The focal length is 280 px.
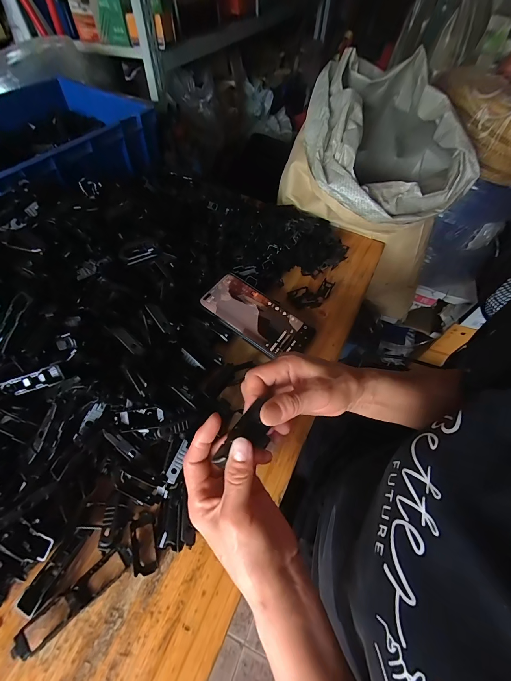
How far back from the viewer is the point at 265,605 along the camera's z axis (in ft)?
0.63

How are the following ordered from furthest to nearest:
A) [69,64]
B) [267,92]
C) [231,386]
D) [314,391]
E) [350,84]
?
[267,92], [69,64], [350,84], [231,386], [314,391]

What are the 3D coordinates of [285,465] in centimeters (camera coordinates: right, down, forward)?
(3.3, 14.1, 31.8)

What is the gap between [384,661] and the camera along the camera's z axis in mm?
166

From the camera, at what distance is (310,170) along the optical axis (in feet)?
1.67

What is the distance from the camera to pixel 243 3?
1006 mm

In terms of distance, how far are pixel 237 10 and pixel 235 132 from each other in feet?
1.17

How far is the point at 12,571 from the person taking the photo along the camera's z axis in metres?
0.24

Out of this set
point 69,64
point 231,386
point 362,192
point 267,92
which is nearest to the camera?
point 231,386

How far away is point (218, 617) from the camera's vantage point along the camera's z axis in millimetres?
245

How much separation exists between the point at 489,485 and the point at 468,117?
72.9 cm

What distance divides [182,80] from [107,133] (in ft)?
2.27

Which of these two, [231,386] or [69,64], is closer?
[231,386]

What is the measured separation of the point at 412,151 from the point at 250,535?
0.83 meters

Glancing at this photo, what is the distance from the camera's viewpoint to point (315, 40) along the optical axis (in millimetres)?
1617

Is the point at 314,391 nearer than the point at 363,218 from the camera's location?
Yes

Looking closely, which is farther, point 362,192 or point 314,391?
point 362,192

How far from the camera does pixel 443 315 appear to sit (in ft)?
3.05

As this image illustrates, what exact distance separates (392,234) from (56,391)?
591mm

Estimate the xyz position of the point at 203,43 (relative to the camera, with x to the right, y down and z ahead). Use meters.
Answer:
(-0.167, -0.960, 0.912)

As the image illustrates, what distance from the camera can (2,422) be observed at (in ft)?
0.89

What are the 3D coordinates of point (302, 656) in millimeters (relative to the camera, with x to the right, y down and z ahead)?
(32, 214, 191)

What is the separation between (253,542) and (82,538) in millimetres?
183
